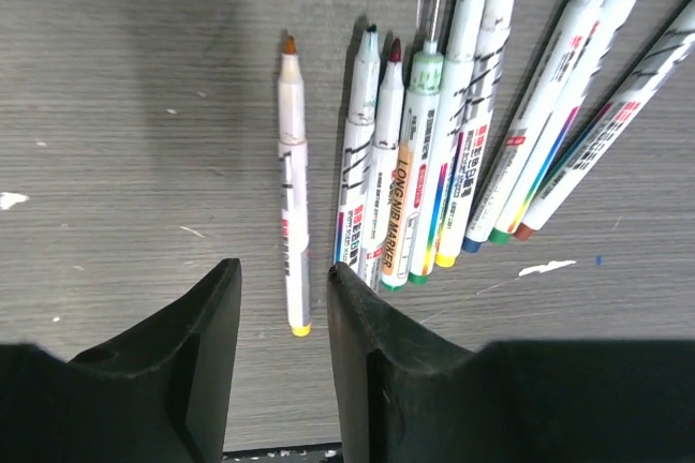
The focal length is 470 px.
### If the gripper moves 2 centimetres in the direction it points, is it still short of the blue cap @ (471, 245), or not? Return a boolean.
true

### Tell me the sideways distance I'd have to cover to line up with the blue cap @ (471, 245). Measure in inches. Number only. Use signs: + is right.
3.1

